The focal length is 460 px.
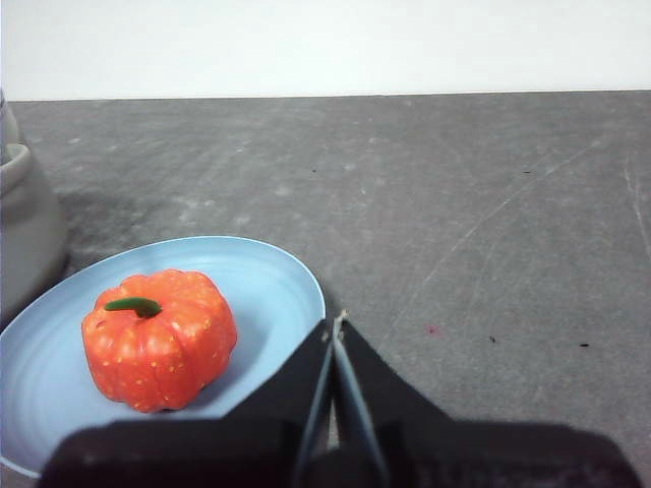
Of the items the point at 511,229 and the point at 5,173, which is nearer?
the point at 5,173

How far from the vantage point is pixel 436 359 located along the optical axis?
0.276m

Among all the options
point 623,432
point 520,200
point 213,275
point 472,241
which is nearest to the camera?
point 623,432

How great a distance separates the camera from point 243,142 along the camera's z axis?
1.969 ft

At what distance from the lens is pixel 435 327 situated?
298mm

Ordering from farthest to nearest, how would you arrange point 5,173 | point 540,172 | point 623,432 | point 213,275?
1. point 540,172
2. point 213,275
3. point 5,173
4. point 623,432

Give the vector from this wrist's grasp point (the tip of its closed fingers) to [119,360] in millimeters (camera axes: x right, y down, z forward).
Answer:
(-106, 33, 96)

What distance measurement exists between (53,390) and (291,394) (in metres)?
0.253

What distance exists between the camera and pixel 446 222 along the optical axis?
40.3cm

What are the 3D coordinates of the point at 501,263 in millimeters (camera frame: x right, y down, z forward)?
(128, 16, 348)

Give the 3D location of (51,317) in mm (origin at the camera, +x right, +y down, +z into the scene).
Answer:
(-190, 51, 310)

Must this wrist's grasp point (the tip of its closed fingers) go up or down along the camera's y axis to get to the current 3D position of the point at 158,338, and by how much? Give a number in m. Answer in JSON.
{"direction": "down", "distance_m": 0.022}

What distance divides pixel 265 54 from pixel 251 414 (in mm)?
748

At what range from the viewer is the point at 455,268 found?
1.138ft

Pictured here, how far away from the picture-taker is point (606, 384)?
0.253 meters

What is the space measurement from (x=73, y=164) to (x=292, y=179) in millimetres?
289

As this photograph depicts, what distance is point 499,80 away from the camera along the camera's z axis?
27.64 inches

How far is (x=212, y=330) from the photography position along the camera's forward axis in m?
0.244

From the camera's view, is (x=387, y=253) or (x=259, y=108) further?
(x=259, y=108)

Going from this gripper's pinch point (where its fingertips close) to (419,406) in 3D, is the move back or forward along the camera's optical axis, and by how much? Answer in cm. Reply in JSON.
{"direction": "back", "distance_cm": 5.1}

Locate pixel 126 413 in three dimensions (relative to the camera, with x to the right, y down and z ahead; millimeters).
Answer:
(-116, 95, 257)

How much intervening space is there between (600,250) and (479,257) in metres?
0.091

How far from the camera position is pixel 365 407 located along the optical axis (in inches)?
3.25

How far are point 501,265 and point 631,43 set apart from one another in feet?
1.674

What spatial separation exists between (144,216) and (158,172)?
0.106 meters

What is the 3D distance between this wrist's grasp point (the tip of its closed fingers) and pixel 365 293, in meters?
0.200
